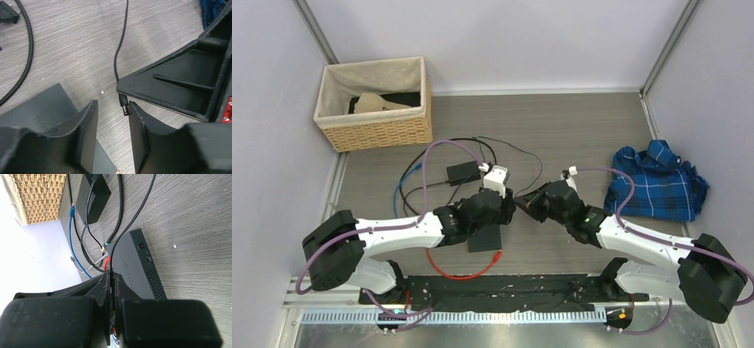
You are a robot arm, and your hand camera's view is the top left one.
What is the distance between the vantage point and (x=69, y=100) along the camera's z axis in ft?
0.673

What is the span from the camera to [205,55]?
115mm

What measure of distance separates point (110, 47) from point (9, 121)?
0.191 meters

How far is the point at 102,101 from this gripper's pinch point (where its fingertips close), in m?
0.096

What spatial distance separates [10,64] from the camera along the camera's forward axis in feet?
0.693

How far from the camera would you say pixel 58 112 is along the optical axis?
19.9cm

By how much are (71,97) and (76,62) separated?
2.37 inches

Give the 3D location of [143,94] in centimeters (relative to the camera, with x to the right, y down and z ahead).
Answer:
(2.4, 0.6, 12.8)

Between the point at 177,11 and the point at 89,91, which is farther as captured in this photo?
the point at 177,11

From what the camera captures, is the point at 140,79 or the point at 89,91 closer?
the point at 140,79

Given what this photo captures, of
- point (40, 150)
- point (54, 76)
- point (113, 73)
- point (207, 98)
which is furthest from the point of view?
point (113, 73)

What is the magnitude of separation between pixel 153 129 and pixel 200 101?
59 millimetres

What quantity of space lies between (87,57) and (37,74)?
0.276 ft

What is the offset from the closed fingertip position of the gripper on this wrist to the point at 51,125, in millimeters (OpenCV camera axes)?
(-85, 34, 45)

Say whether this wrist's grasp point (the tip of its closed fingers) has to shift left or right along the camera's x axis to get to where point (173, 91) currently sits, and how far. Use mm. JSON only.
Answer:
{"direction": "right", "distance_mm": 51}

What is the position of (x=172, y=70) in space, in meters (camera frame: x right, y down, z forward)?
(0.048, -0.015, 0.123)

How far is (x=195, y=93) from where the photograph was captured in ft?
0.368

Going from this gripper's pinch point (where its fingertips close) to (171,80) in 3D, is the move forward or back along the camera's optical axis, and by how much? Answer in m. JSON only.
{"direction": "back", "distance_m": 0.033}

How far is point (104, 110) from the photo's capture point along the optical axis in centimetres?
24.2

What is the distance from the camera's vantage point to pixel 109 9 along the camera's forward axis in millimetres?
271

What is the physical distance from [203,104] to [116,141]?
0.549 feet

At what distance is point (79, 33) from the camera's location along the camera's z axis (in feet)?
0.813

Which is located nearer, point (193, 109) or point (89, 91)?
point (193, 109)

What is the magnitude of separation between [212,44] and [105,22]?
20.4 cm

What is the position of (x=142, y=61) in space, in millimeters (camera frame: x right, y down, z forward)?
(49, -51, 275)

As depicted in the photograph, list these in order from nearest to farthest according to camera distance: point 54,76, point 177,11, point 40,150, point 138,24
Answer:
point 40,150 → point 54,76 → point 138,24 → point 177,11

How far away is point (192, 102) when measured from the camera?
0.112 meters
